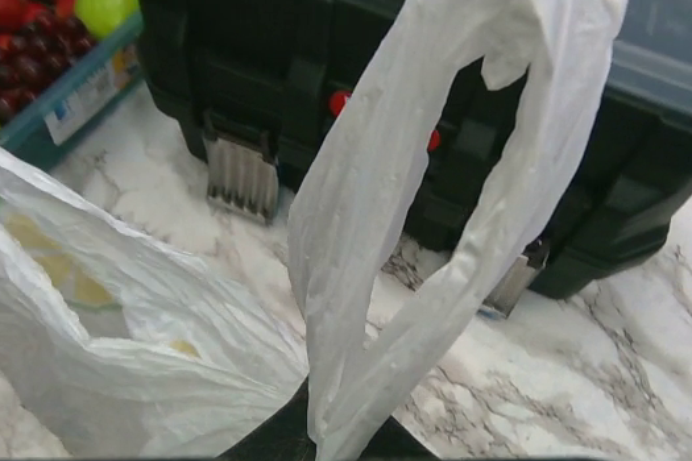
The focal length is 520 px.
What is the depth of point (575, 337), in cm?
45.4
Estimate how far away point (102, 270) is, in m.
0.173
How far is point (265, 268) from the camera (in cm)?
45.3
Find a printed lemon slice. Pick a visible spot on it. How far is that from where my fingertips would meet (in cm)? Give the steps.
Where the fingertips would meet: pixel (339, 370), depth ≈ 14.9 cm
Printed lemon slice: pixel (81, 289), depth ≈ 17.7 cm
Forward = object depth − fingertip depth = 17.7 − 14.9 = 2.8 cm
Right of the fingertips ≈ -9.0 cm
Down from the fingertips ≈ -2.4 cm
Straight-line distance = √(forward² + right² + down²) = √(2.8² + (-9.0)² + (-2.4)²) = 9.7 cm
